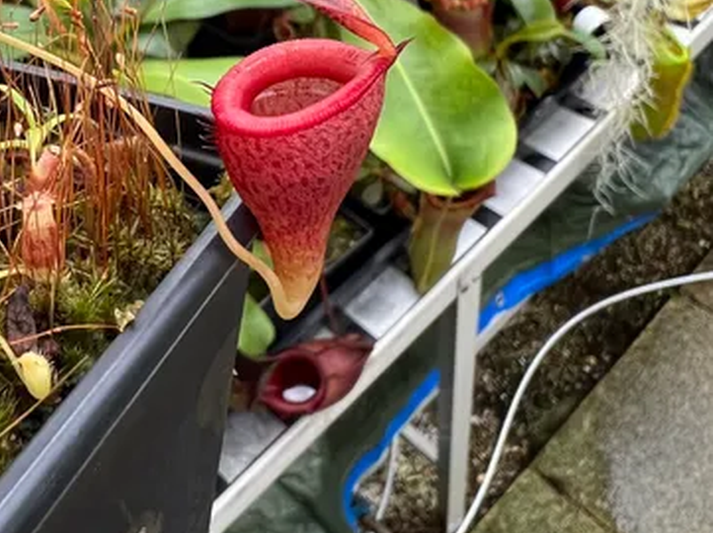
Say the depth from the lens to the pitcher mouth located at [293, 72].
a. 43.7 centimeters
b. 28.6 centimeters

a

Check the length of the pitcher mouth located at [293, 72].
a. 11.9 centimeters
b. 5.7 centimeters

b

